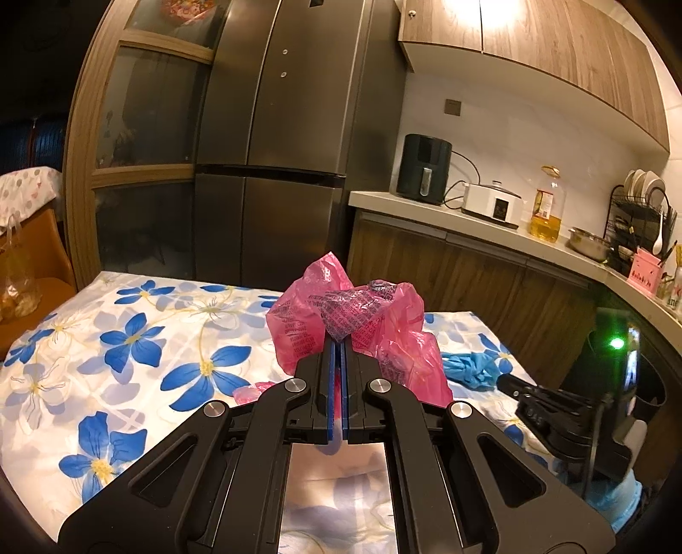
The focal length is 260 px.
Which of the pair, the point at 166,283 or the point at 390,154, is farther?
the point at 390,154

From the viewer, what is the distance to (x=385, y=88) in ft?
2.784

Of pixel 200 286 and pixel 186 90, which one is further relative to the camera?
pixel 186 90

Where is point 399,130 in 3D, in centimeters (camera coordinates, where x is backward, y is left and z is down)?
(-120.5, -32.5, -74.6)

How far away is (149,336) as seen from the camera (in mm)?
243

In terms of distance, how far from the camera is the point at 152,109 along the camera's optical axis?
71.3cm

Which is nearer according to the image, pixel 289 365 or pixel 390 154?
pixel 289 365

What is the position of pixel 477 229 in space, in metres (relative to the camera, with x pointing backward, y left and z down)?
(-0.705, -0.425, -0.128)

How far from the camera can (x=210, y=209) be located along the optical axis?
0.969m

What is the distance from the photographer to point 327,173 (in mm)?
729

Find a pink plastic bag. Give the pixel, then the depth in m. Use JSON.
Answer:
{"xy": [354, 324], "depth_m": 0.112}

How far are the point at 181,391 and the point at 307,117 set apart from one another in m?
0.773

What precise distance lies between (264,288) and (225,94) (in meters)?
0.808

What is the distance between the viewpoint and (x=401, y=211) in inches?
31.01

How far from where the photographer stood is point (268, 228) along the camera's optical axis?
0.865 metres

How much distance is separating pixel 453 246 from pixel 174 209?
3.808 ft

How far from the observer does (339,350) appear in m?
0.107

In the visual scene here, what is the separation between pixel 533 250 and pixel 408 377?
786 mm
